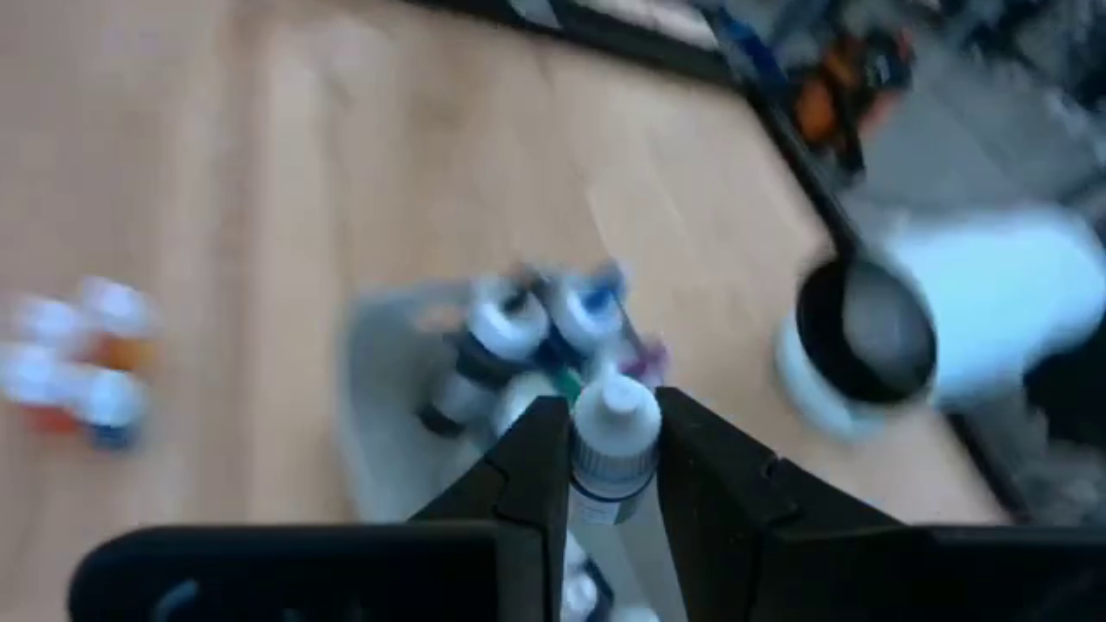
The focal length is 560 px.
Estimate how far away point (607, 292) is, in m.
0.24
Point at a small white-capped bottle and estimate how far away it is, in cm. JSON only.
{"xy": [616, 412], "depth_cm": 9.0}
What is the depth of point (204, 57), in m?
0.36
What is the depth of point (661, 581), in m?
0.25
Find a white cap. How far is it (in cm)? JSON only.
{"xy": [116, 304], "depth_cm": 21.8}
